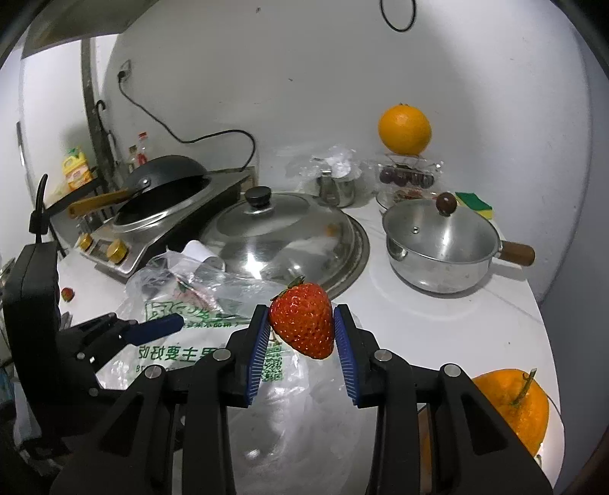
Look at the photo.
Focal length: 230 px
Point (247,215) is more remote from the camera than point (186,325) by eight centimetres.
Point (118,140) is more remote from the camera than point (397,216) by forty-seven centimetres.
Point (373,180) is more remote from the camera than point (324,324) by thirty-nine centimetres.
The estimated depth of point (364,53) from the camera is thirty-six centimetres.
